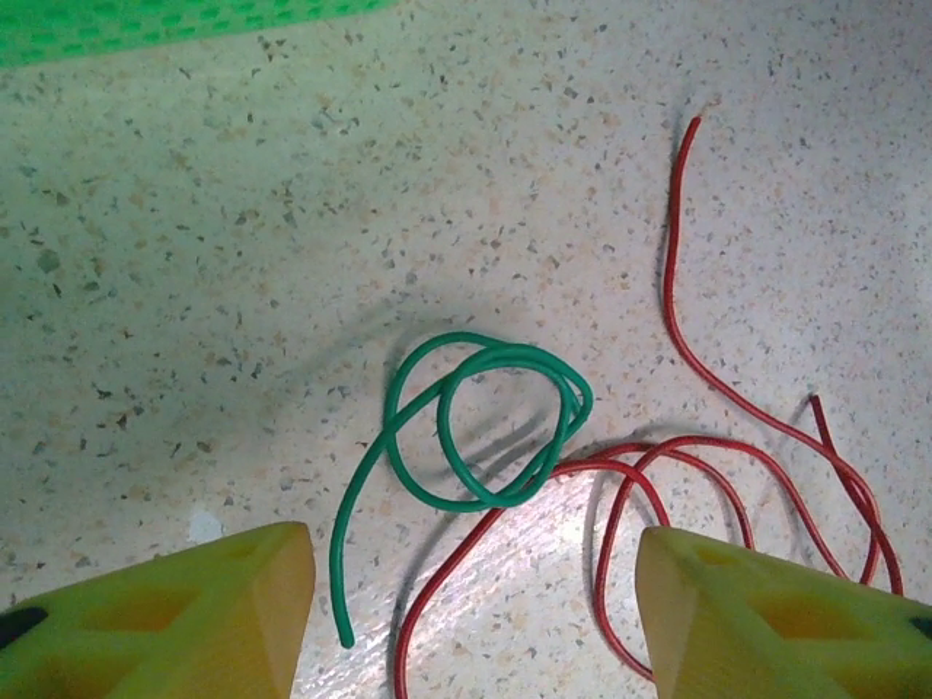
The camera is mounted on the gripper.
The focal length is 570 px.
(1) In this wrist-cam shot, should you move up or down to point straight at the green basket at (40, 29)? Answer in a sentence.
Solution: It's up.
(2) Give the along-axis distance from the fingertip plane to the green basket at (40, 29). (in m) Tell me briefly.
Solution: 0.063 metres along the approach axis.
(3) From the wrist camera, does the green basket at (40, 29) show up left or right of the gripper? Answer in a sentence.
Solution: For the green basket at (40, 29), it's left.
